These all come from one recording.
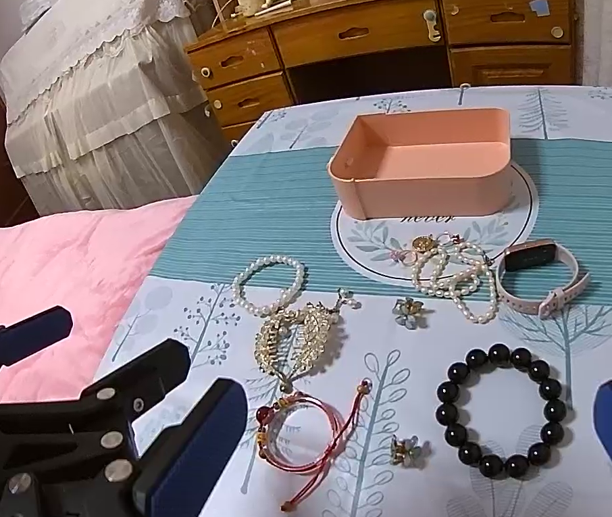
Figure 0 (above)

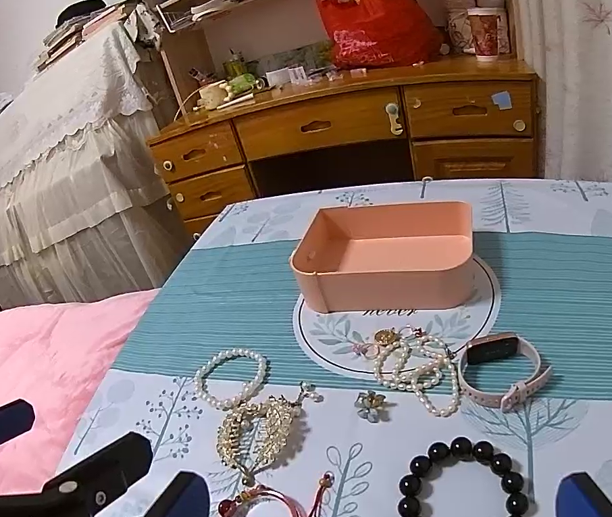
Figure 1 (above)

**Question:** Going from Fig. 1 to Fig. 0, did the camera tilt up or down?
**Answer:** down

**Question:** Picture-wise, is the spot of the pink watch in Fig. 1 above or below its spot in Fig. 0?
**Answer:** below

